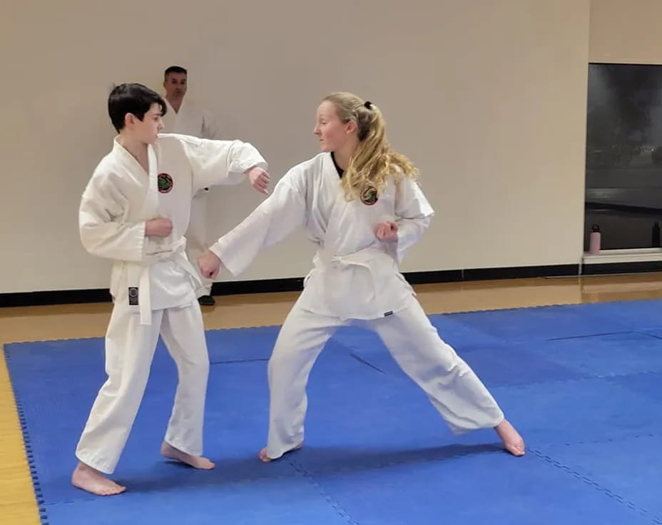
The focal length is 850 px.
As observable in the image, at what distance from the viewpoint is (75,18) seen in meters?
6.49

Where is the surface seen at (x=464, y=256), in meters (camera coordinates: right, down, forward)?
(1.24, -0.06, 7.89)

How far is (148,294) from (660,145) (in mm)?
7128

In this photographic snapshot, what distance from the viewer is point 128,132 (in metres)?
3.02

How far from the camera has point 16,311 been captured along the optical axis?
21.2ft

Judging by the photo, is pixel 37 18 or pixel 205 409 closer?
pixel 205 409

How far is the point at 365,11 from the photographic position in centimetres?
724

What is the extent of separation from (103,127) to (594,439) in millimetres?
4630

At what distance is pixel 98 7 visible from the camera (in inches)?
258

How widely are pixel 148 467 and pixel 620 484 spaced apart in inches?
69.5

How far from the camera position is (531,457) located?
3.34 m

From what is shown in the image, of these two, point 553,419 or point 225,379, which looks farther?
point 225,379

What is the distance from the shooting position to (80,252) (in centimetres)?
675

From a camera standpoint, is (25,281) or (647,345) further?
(25,281)

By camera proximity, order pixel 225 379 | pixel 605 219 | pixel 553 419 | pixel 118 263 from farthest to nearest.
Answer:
pixel 605 219
pixel 225 379
pixel 553 419
pixel 118 263

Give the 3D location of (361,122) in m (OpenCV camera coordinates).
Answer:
(0.12, -0.54, 3.28)

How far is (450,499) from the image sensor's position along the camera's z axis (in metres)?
2.94

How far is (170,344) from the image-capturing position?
3.16 m

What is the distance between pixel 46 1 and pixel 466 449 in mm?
4857

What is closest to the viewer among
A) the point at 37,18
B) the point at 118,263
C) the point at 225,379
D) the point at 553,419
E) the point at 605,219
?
the point at 118,263

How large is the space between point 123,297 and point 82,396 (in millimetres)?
1393

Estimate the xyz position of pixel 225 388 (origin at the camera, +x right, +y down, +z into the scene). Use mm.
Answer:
(-545, 652, 4391)

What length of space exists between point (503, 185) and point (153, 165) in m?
5.39
